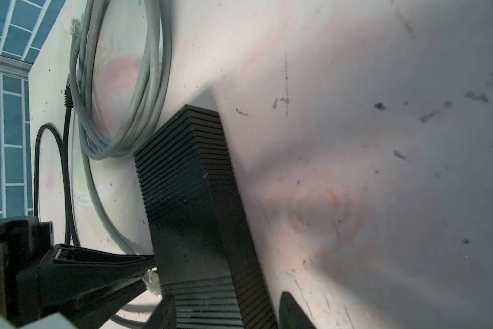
Prompt: L/R offset to the small black ribbed box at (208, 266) from the tips?
Response: left 0.007 m

Prompt: I need the approach-axis distance from the fingertips to the small black ribbed box.
Response: 0.023 m

